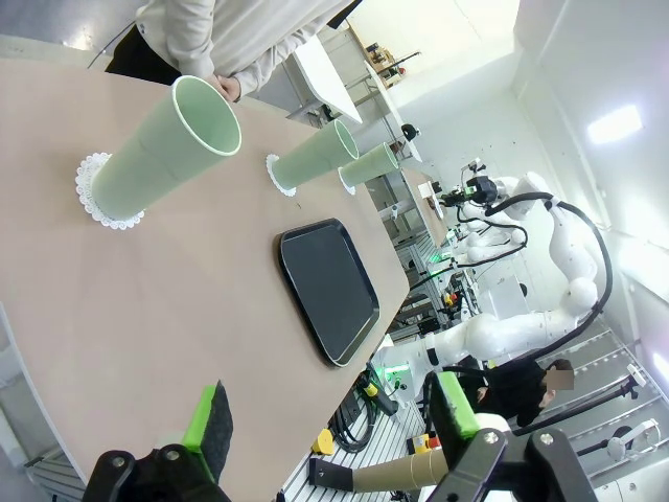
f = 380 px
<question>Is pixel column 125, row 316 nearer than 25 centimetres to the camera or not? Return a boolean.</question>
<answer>false</answer>
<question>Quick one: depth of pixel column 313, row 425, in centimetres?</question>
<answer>54</answer>
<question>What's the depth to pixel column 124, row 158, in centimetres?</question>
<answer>31</answer>
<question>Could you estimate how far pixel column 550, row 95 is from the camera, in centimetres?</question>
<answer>331</answer>
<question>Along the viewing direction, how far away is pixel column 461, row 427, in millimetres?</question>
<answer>108</answer>
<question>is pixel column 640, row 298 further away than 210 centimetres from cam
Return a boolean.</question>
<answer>true</answer>
